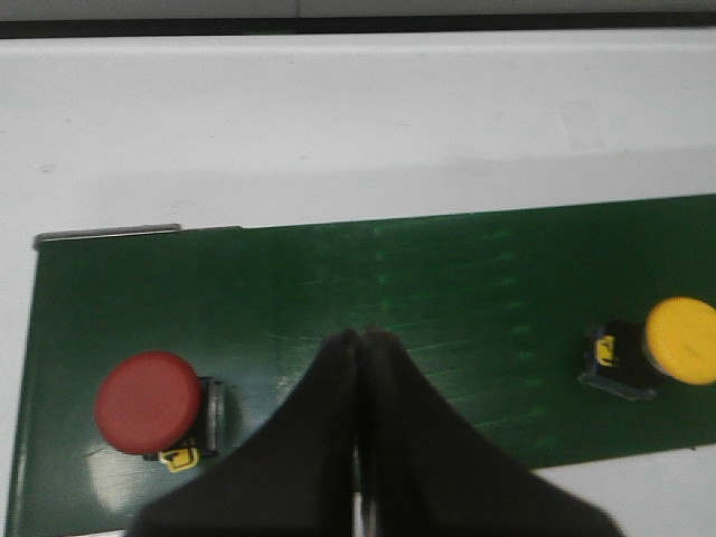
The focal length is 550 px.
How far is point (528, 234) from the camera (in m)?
0.330
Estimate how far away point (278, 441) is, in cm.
7.5
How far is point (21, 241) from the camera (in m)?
0.373
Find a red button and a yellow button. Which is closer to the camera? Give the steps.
Red button: pixel (148, 402), depth ≈ 21.4 cm
Yellow button: pixel (679, 323), depth ≈ 23.9 cm
Depths: 21.4 < 23.9
Answer: red button
